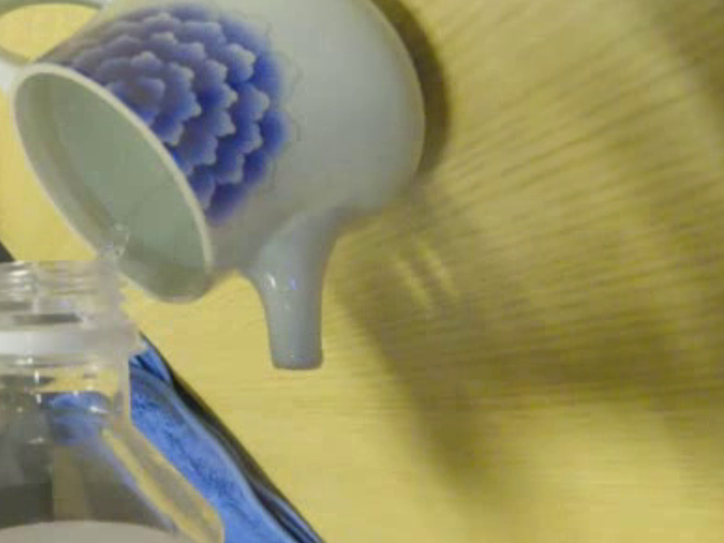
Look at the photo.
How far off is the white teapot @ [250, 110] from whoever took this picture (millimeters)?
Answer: About 106 millimeters
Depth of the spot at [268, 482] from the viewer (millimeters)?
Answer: About 407 millimeters
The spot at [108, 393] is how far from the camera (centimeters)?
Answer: About 10.2 centimeters
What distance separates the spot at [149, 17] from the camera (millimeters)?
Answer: About 106 millimeters
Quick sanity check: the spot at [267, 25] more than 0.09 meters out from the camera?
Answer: Yes
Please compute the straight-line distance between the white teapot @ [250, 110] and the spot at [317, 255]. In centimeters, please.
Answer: About 3.9 centimeters
